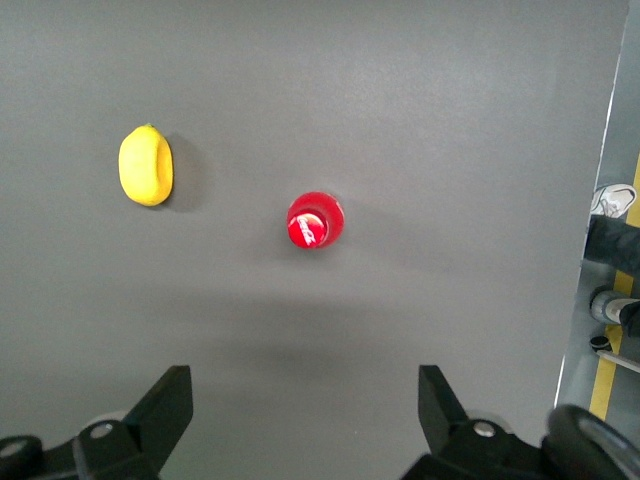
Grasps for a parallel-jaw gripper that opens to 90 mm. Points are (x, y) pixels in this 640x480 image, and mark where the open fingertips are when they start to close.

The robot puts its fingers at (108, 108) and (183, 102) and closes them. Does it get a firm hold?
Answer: No

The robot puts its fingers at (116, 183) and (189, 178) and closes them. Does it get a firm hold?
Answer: Yes

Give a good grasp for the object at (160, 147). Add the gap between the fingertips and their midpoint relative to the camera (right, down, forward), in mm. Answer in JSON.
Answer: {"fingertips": [[113, 168], [189, 162]], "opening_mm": 88, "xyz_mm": [-193, -83, 427]}

